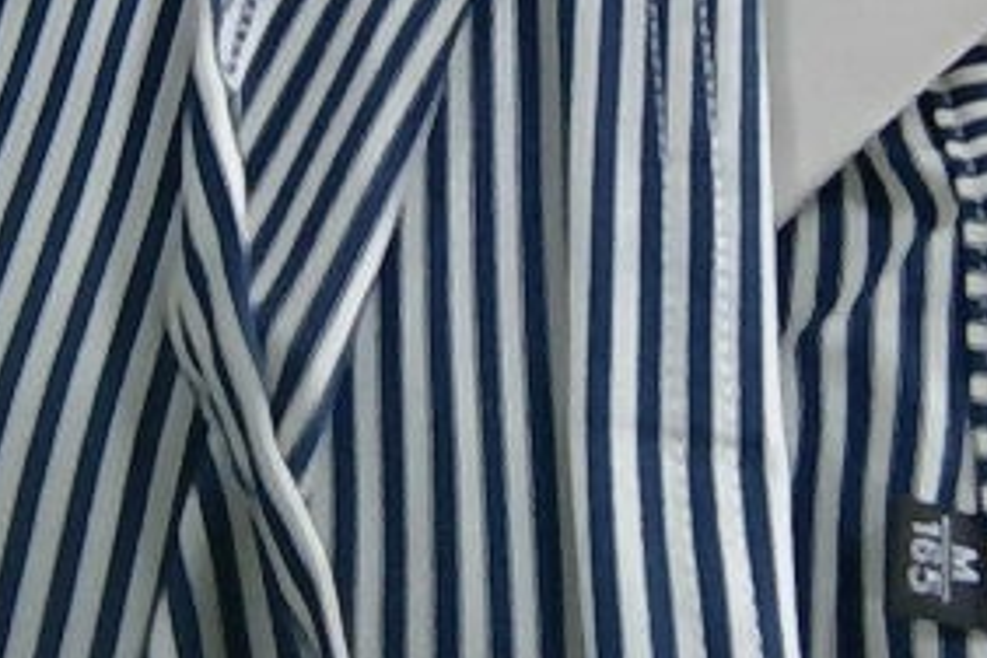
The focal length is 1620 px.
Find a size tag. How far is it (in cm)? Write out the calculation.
Pixel: (936, 544)
Endpoints: (939, 505), (939, 621)
Span in the image = 621 − 505 = 116 px
True span ≈ 1.3 cm
Distance from the camera = focal length × true span ÷ span in the image = 1620 × 1.3 ÷ 116 = 18.2 cm
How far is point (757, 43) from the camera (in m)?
0.21
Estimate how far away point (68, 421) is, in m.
0.20
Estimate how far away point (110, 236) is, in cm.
20.7
